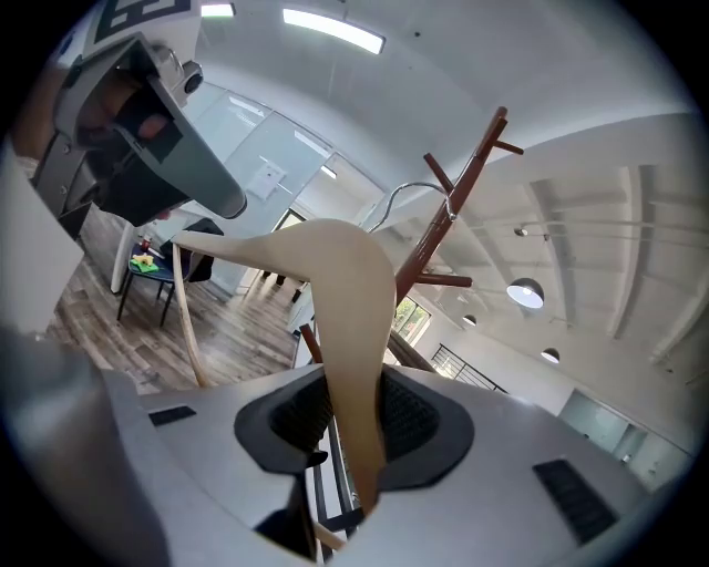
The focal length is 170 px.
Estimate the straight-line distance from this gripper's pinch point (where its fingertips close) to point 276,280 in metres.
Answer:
4.372

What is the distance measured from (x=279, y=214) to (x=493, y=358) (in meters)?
6.752

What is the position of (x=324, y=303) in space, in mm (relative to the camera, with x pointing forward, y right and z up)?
(96, -19, -13)

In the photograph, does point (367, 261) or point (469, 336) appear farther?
point (469, 336)

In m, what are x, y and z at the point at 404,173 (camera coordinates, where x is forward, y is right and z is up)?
(2.195, 0.727, 1.617)

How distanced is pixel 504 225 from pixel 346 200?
12.186 feet

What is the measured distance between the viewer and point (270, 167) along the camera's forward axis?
1.817 m

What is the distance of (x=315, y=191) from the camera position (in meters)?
4.129

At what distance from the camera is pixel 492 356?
4292 millimetres

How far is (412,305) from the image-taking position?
6389mm

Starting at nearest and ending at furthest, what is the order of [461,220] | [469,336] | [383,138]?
1. [383,138]
2. [461,220]
3. [469,336]

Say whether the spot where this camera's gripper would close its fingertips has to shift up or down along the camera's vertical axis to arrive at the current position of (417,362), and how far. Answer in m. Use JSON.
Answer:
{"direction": "down", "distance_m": 0.241}

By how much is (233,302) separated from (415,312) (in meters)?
6.196

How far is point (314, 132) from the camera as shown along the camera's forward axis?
1810mm

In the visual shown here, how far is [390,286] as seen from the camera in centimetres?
9.9

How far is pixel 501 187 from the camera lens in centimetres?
82.8

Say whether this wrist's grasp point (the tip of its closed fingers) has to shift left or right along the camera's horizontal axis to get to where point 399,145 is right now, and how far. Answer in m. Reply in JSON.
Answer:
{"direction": "right", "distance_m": 0.664}

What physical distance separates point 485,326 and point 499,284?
5.833 feet

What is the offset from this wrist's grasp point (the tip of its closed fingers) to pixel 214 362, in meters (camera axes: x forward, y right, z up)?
(0.857, -1.060, -0.560)

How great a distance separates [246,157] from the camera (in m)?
1.696

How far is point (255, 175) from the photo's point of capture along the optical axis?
1.782 m

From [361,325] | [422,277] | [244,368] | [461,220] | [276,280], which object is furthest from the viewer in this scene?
[276,280]

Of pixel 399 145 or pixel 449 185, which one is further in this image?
pixel 399 145

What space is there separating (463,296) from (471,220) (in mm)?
2943

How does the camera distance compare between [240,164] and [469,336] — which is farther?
[469,336]

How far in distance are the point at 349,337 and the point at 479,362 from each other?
6.667 meters

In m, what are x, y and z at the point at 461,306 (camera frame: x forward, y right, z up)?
(5.075, 3.545, -0.835)
